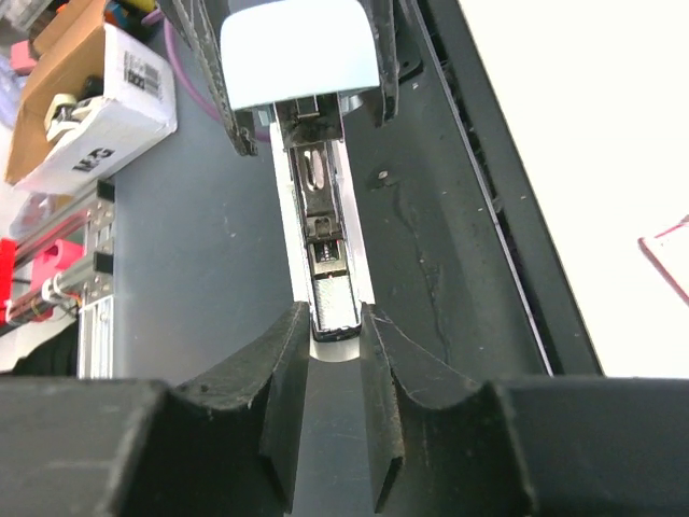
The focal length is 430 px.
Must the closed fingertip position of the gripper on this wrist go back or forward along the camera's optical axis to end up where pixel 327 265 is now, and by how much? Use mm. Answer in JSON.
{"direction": "back", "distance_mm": 21}

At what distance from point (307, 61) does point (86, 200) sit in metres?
0.676

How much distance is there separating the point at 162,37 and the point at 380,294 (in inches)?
22.83

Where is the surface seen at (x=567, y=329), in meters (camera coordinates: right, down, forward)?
(0.152, 0.048, 0.283)

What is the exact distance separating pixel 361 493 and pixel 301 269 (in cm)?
27.3

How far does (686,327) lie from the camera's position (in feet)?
0.808

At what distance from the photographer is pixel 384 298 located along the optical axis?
35.8 centimetres

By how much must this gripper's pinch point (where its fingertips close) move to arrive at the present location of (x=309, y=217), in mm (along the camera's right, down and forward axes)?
(-7, -31, -17)

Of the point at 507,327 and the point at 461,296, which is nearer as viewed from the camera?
the point at 507,327

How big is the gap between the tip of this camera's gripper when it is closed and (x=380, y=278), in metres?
0.219

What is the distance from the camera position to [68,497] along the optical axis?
0.028 meters

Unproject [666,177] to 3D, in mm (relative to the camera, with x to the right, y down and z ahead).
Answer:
(208, -51, 269)

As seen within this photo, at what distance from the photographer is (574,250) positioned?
28.8 cm

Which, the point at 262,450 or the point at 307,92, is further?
the point at 307,92

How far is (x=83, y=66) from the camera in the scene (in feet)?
1.984

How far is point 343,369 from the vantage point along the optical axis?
0.365 meters

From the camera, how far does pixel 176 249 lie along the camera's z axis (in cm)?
53.3

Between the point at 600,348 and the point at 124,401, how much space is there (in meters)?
0.300

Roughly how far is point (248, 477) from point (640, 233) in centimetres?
29.6

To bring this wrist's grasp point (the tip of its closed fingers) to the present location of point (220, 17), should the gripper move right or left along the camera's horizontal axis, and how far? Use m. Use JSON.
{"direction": "left", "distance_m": 0.024}

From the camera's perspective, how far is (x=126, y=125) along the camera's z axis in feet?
1.818

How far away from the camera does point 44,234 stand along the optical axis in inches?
27.42

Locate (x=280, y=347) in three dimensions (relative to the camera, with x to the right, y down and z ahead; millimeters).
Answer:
(-14, 21, 98)

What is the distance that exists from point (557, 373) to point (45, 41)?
86.9cm

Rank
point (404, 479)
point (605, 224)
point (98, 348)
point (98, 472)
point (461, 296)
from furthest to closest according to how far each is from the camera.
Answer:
point (98, 348)
point (461, 296)
point (605, 224)
point (404, 479)
point (98, 472)

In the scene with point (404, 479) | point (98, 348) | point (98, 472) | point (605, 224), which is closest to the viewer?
point (98, 472)
